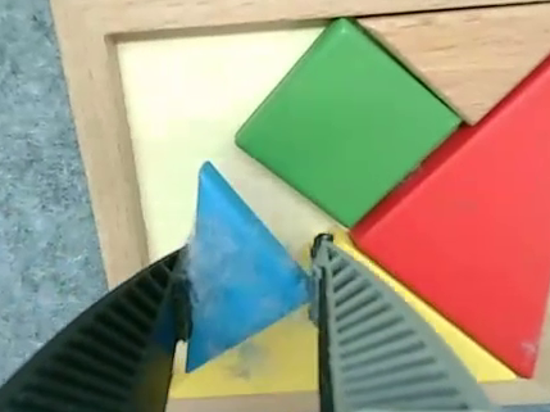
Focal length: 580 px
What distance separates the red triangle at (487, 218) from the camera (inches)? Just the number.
5.3
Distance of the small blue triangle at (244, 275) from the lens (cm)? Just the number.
11.5
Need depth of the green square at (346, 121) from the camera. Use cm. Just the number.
12.5
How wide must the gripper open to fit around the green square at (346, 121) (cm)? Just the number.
3.5
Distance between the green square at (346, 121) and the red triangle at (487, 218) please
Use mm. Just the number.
41
